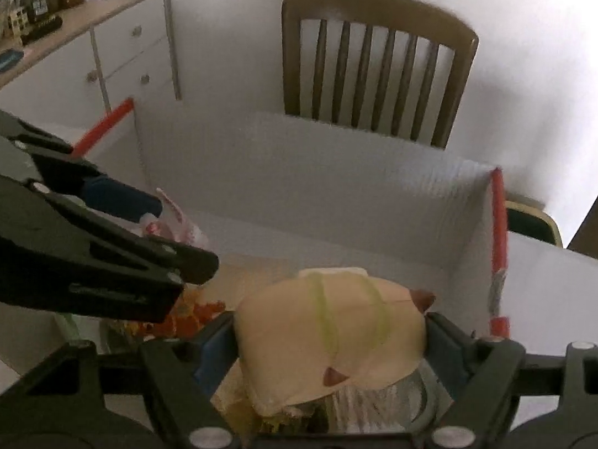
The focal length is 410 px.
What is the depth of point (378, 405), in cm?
19.5
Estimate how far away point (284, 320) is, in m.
0.120
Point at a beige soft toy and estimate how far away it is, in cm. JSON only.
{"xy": [313, 333], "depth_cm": 11.8}
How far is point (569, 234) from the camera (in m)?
1.197
